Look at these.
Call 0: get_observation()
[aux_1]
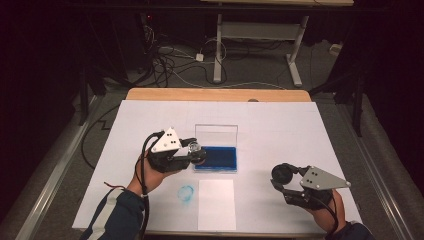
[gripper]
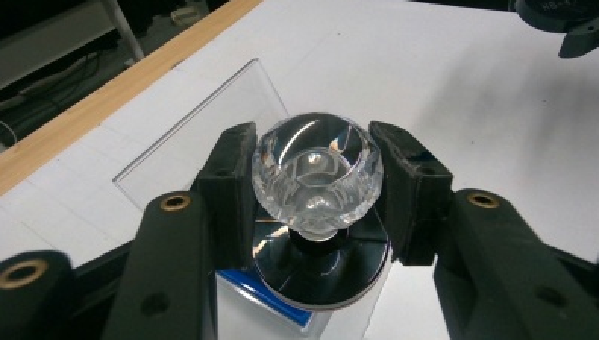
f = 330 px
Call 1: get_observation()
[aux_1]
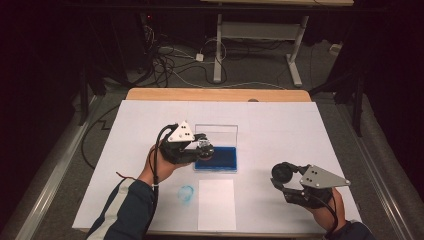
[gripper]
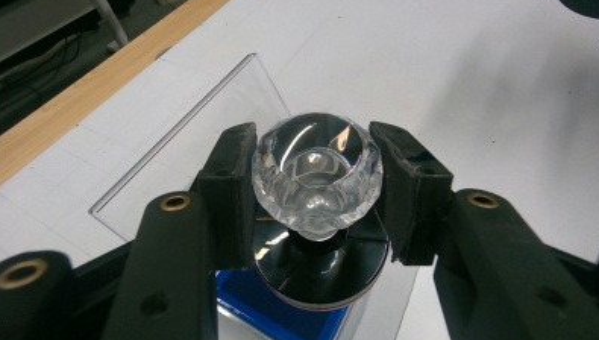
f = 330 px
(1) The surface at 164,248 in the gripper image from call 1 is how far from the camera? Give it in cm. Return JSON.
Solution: {"value_cm": 6}
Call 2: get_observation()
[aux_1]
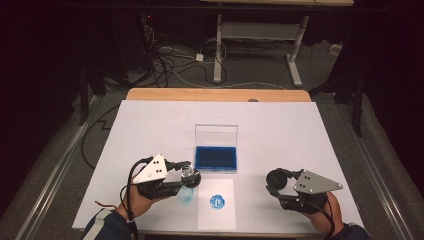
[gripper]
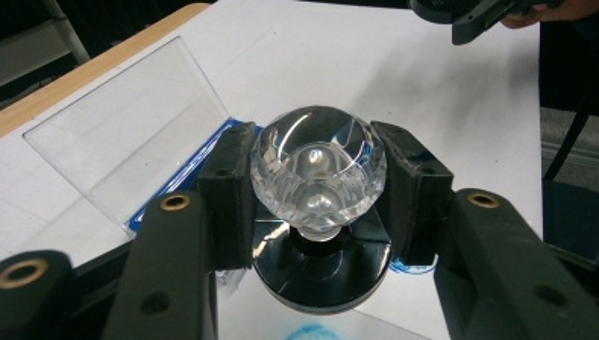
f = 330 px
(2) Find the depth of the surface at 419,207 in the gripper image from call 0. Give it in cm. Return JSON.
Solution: {"value_cm": 8}
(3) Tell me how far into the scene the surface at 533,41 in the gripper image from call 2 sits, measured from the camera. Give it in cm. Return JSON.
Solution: {"value_cm": 41}
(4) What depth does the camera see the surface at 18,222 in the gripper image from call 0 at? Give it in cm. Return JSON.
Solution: {"value_cm": 29}
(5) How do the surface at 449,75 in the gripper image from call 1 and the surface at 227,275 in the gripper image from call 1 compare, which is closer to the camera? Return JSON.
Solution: {"value": "surface at 227,275 in the gripper image from call 1"}
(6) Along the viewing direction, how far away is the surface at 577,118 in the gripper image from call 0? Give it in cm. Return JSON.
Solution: {"value_cm": 31}
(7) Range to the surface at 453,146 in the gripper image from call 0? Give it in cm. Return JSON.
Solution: {"value_cm": 30}
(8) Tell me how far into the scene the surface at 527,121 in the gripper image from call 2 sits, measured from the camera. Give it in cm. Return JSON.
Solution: {"value_cm": 30}
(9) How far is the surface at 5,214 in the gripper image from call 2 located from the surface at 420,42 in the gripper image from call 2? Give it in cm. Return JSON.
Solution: {"value_cm": 47}
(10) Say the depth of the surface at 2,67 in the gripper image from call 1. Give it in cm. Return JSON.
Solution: {"value_cm": 129}
